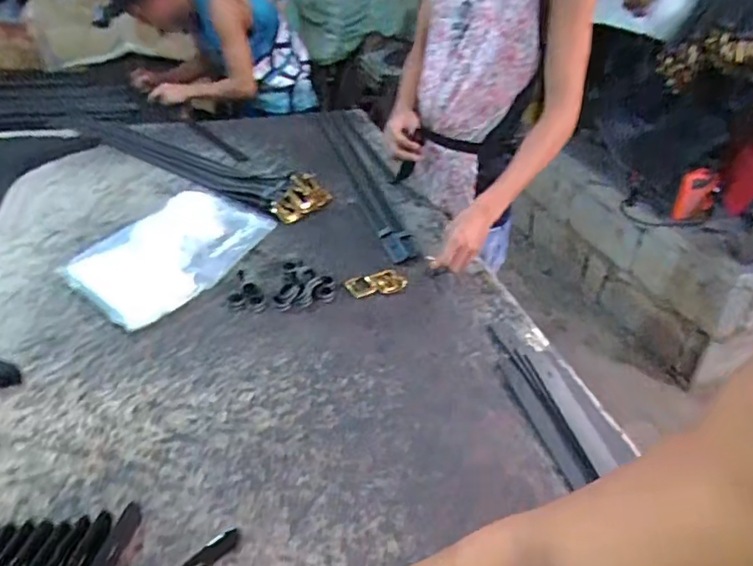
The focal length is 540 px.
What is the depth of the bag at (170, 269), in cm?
97.2
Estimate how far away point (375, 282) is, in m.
0.959
